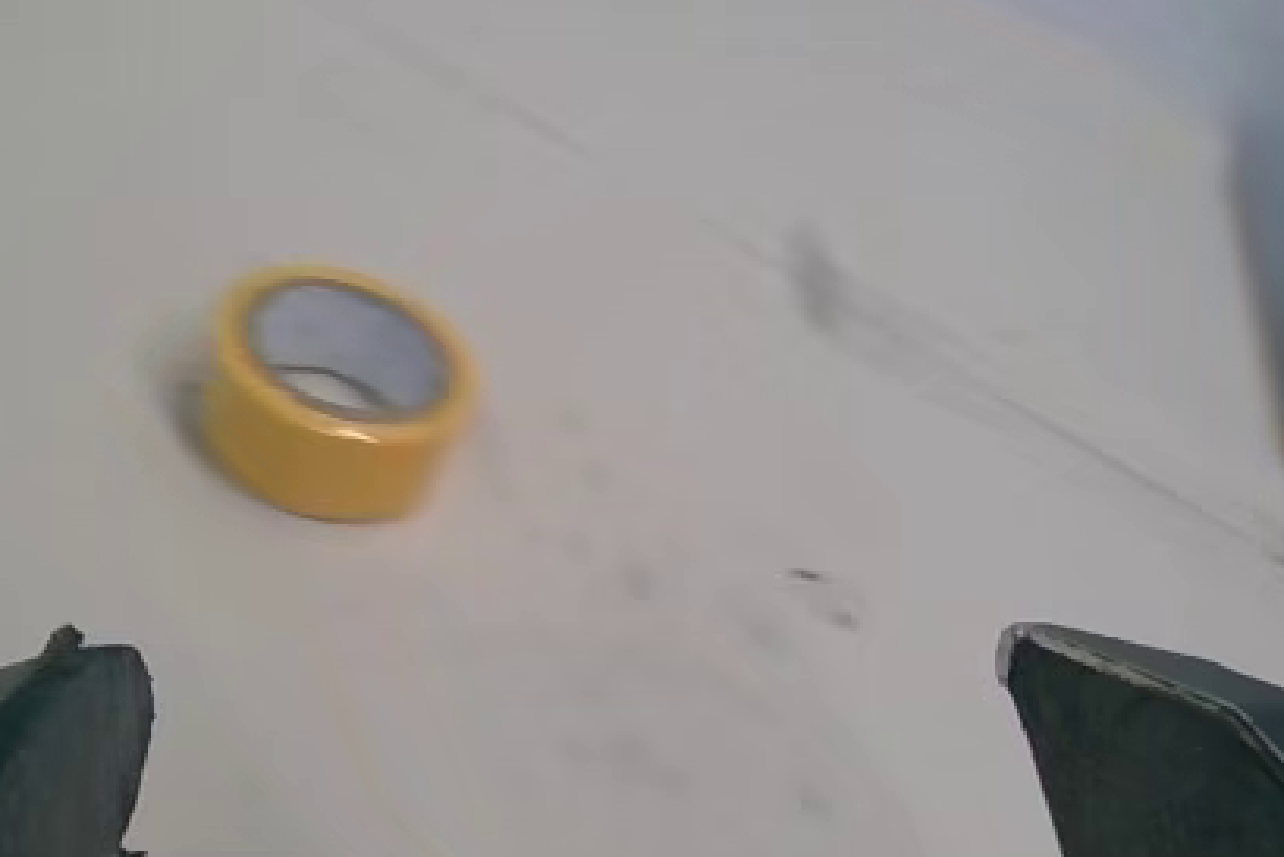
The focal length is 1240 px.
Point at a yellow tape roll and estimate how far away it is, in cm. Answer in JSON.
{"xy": [334, 406], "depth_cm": 19.6}
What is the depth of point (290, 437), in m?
0.193
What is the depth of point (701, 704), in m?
0.199
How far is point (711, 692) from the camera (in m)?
0.201
